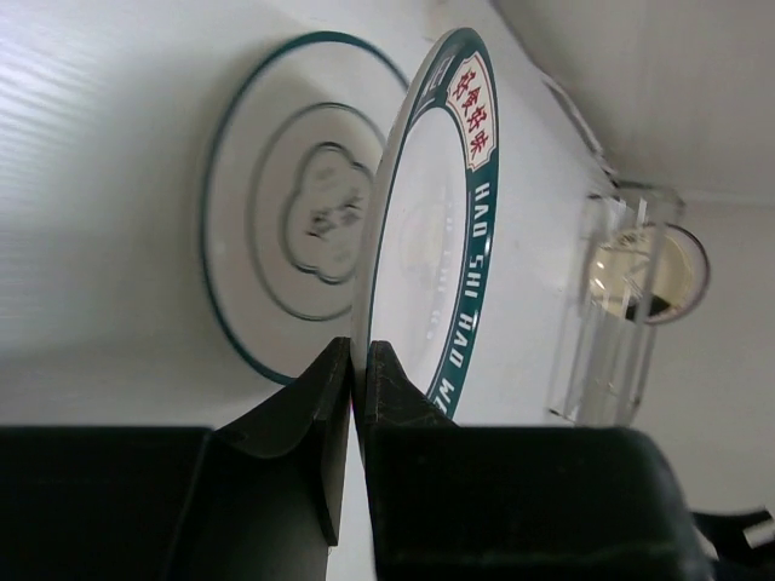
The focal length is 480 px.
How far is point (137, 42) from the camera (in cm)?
16.7
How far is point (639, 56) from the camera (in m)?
0.454
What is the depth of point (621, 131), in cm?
66.5
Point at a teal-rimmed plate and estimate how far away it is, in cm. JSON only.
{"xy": [297, 218], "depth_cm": 24.6}
